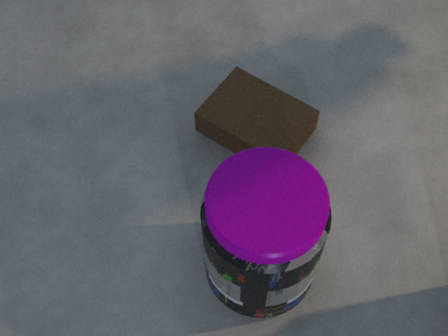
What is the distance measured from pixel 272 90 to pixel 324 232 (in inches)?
7.68

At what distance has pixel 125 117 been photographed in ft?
1.851

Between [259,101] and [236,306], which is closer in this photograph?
[236,306]

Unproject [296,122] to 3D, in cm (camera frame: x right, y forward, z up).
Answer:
(6.5, 52.3, 4.1)

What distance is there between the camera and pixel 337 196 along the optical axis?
51.7 centimetres

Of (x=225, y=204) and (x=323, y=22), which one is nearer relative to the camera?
(x=225, y=204)

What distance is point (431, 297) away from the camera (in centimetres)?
46.9

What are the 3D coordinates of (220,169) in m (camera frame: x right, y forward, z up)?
(-0.002, 0.391, -0.001)

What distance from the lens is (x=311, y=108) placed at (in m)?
0.531

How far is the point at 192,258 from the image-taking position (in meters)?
0.488

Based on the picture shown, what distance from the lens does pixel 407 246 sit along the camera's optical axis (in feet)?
1.613

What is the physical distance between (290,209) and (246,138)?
0.495 ft

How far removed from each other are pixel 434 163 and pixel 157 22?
0.321 m

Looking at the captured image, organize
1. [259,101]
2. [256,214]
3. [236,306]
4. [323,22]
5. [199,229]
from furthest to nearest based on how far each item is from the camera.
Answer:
[323,22], [259,101], [199,229], [236,306], [256,214]

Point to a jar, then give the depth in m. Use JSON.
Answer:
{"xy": [264, 229], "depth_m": 0.368}

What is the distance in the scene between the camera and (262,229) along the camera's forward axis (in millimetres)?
368

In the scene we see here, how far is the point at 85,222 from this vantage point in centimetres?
50.6

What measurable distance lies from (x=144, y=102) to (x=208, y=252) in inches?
8.64
